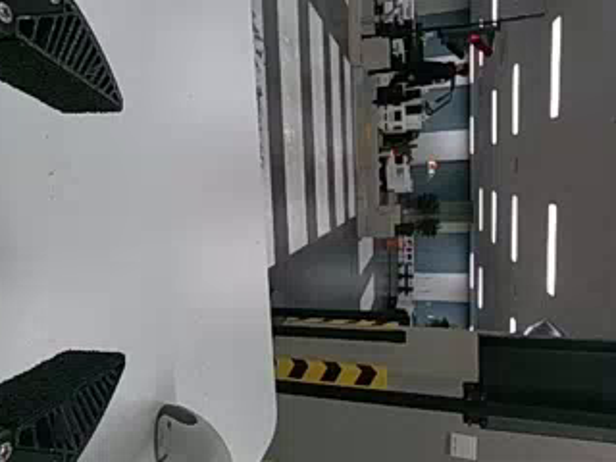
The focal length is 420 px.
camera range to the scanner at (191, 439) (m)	0.34
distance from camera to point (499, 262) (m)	9.71
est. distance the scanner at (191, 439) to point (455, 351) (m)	2.49
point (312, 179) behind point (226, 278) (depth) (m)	3.47
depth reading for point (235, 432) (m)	0.54
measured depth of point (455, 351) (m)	2.57
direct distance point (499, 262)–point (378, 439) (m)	8.40
